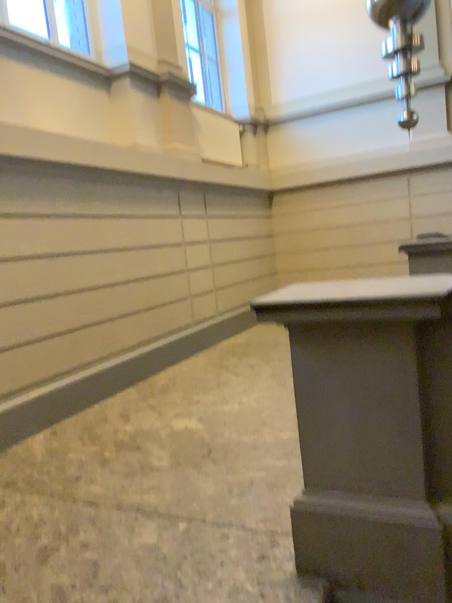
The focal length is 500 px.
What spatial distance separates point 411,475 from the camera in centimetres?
158

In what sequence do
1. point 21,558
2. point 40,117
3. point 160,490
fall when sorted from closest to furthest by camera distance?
point 21,558, point 160,490, point 40,117

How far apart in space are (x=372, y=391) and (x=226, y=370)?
3203mm

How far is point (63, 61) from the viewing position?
4594 millimetres

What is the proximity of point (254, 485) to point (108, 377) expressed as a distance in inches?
86.5

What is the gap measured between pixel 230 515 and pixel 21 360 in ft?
6.71

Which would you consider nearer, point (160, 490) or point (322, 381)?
point (322, 381)

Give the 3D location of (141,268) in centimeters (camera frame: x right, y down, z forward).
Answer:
(-81, -26, 486)

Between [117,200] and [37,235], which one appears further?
[117,200]

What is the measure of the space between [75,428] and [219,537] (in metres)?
1.82

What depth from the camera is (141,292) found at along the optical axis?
4.84 m

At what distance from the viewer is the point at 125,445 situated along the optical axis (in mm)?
3100

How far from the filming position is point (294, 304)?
5.20 ft

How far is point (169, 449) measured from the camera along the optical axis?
9.69 feet

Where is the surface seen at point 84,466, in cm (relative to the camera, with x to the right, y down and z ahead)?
(-80, 98, 286)

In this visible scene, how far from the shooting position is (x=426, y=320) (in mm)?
1479

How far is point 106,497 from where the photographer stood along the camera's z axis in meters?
2.47

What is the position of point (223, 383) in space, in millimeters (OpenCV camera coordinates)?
(-11, 753, 4238)

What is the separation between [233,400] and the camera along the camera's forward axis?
12.3ft

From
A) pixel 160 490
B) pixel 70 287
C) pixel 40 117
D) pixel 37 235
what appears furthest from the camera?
pixel 40 117

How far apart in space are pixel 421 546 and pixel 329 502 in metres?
0.30

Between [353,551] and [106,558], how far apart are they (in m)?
0.97
